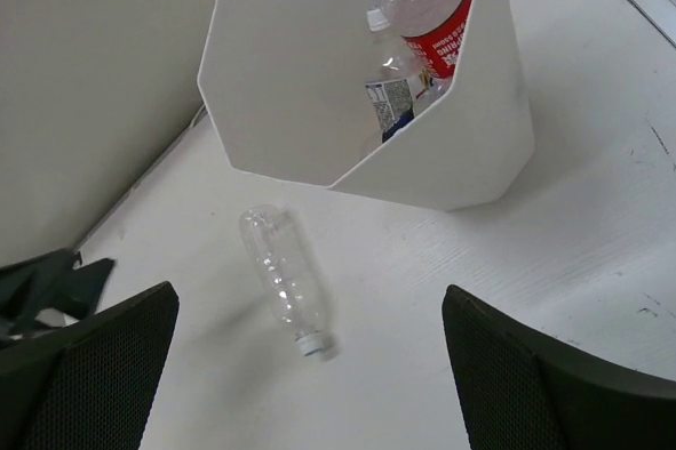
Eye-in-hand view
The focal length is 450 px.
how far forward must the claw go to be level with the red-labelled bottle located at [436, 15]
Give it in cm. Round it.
25 cm
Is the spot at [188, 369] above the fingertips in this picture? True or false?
false
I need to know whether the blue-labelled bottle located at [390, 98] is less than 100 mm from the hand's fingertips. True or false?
false
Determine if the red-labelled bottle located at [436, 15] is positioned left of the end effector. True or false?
false
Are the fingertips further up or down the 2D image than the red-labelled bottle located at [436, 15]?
down
